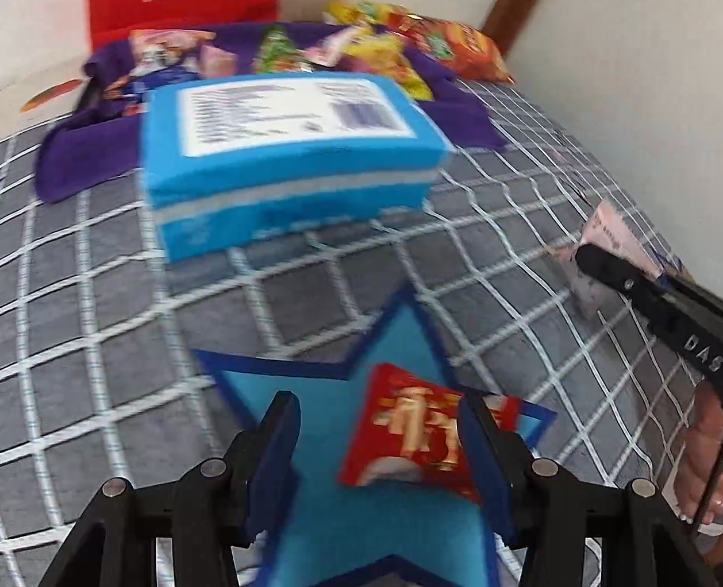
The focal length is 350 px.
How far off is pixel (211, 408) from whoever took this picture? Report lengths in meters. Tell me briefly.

The camera is separated from pixel (211, 408) by 0.127 m.

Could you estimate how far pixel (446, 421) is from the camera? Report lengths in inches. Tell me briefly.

From the lens, pixel (446, 421) is about 5.1 in away.

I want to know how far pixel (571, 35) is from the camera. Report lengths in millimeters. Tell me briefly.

The distance between the lens and pixel (571, 35) is 437 mm.

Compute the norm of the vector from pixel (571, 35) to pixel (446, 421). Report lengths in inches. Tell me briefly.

Straight-line distance, pixel (571, 35) to pixel (446, 421): 28.0 in.

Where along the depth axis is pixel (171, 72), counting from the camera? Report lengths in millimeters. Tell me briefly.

From the viewpoint of this photo, pixel (171, 72) is 181 mm away.

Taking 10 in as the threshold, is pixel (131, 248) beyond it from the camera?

No

